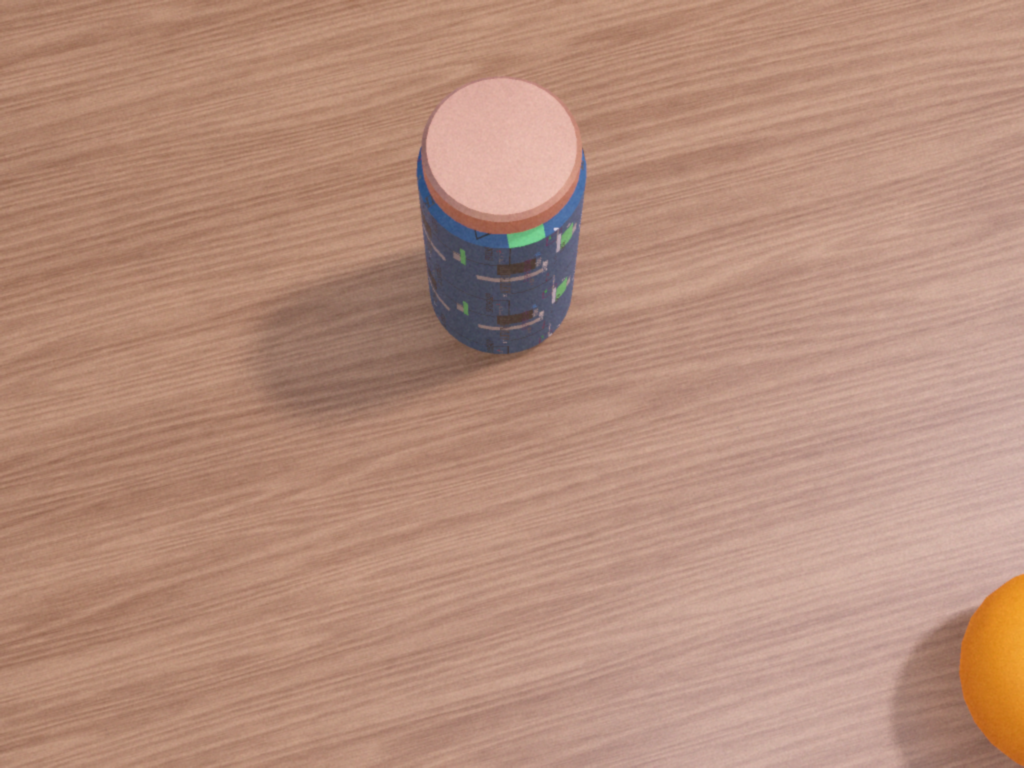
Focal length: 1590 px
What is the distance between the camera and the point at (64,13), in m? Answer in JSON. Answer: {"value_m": 0.756}
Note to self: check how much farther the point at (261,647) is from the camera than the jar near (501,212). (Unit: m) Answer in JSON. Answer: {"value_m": 0.096}
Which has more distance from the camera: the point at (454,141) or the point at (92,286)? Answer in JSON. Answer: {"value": "point at (92,286)"}
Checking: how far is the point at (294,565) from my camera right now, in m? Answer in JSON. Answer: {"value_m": 0.675}
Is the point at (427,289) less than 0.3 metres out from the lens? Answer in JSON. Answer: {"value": false}
